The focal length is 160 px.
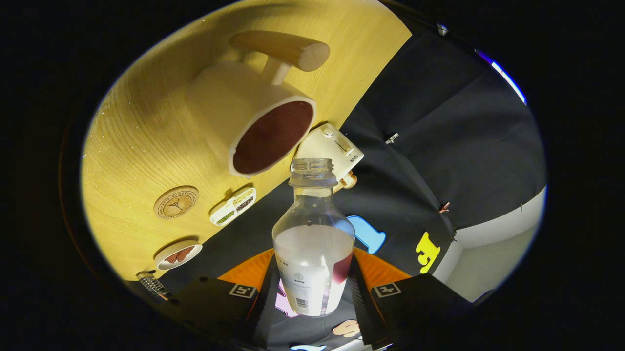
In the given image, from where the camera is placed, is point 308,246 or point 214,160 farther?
point 214,160

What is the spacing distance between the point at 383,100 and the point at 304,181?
3.541ft

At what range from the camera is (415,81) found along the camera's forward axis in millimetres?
636

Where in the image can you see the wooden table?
(136, 141)

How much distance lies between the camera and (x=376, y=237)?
0.788 meters

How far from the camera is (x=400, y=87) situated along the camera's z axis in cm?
73.3

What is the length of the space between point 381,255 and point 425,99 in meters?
1.108

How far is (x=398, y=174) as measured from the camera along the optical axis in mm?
1025

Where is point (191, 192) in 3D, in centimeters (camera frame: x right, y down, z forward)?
(-19.2, 1.9, 18.9)

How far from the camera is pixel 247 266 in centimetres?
9.6

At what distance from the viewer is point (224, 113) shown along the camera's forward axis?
6.7cm

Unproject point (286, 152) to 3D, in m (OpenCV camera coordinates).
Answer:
(-0.027, -0.030, 0.139)

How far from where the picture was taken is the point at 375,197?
0.883 meters

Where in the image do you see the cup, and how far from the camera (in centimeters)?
(254, 119), 6.4 centimeters

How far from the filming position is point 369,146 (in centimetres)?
101.8

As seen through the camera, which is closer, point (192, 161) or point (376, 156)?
point (192, 161)

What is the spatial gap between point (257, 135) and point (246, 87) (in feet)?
0.215

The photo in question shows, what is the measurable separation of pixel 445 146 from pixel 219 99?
125.5 cm

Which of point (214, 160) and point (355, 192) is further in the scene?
point (355, 192)
